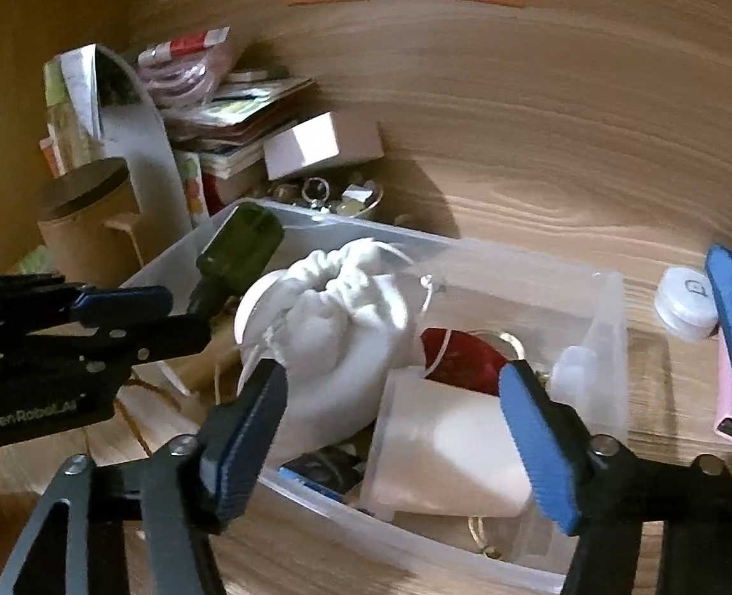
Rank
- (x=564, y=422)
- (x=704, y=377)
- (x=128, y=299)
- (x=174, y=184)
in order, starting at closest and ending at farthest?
1. (x=564, y=422)
2. (x=128, y=299)
3. (x=704, y=377)
4. (x=174, y=184)

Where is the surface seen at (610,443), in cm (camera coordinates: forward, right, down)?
(7.3, 5.6, 3.5)

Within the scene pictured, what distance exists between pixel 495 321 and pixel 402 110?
7.30 inches

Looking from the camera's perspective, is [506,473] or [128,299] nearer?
[506,473]

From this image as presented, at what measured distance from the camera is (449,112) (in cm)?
27.8

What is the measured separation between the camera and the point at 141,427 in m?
0.208

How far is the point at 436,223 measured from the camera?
0.343m

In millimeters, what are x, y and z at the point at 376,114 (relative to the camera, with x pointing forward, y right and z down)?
(306, 7, -154)

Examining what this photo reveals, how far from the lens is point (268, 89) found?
0.879 ft

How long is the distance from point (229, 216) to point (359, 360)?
0.143m

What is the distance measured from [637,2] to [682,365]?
0.263m

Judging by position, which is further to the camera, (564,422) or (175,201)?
(175,201)

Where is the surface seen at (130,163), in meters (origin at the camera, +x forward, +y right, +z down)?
(0.289, -0.212, -0.114)

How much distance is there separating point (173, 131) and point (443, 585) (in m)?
0.340

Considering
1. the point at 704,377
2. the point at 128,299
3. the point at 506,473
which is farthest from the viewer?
the point at 704,377

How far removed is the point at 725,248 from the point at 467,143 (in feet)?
0.778

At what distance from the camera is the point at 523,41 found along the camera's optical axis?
21.9 centimetres

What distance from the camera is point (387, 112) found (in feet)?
0.987

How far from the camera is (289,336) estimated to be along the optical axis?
15.5 cm

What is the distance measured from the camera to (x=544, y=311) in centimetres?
21.4

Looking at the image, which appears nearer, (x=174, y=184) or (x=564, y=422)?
(x=564, y=422)

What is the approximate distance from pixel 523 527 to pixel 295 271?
0.165 metres

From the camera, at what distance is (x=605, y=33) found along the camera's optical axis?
186mm
